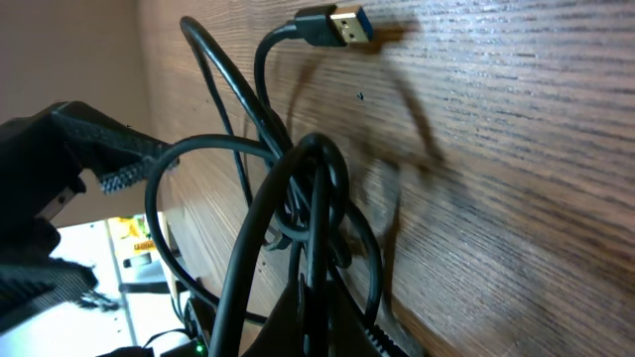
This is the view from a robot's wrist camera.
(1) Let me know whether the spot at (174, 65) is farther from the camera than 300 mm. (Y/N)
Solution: Y.
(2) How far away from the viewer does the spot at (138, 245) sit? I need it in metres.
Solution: It's roughly 2.156 m from the lens.
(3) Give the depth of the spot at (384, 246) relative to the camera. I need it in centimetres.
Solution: 13.7 cm or so.
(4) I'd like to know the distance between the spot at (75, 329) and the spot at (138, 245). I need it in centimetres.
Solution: About 92.3 cm.
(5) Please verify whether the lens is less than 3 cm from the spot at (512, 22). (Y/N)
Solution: N.
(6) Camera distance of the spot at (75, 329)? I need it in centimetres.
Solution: The spot at (75, 329) sits about 237.1 cm away.
